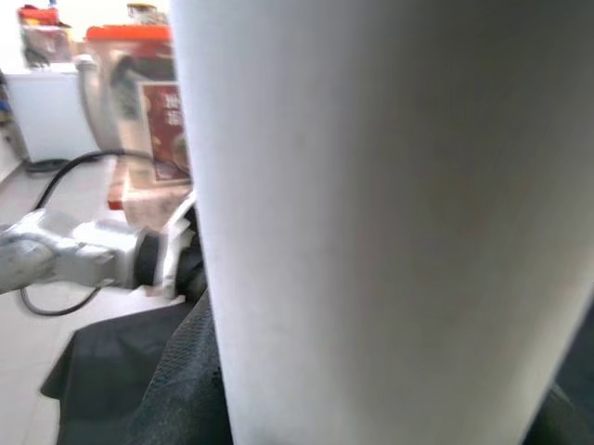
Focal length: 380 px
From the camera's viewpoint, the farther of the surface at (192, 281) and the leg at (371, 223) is the surface at (192, 281).
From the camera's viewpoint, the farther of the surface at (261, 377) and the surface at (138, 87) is the surface at (138, 87).
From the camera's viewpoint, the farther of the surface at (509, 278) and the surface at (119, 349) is the surface at (119, 349).
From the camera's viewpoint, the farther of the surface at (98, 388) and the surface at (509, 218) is the surface at (98, 388).
